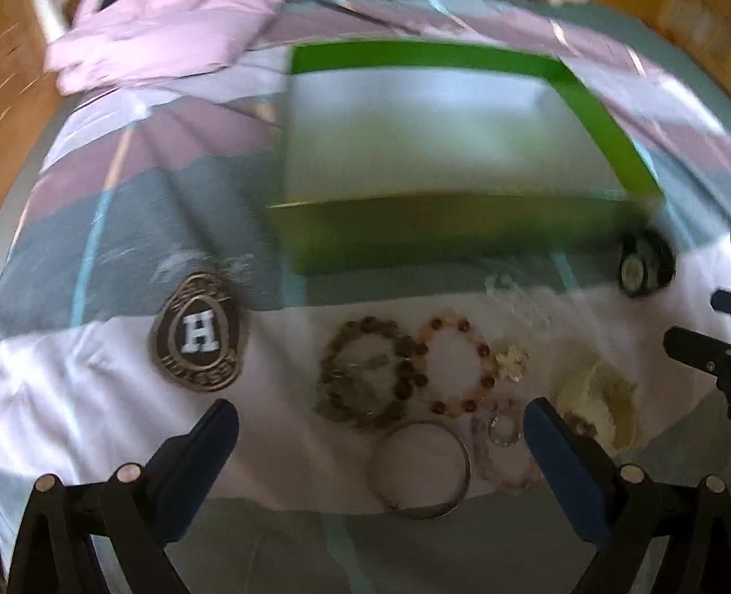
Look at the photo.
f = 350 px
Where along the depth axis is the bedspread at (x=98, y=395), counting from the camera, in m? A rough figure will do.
Roughly 0.19m
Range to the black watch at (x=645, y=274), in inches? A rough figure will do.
Roughly 8in
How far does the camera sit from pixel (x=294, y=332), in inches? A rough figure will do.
Roughly 8in
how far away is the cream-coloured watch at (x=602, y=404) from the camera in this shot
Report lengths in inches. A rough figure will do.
Roughly 6in
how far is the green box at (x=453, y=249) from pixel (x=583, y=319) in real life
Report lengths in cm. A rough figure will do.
Roughly 11cm
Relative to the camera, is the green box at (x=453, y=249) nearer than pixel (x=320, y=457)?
No
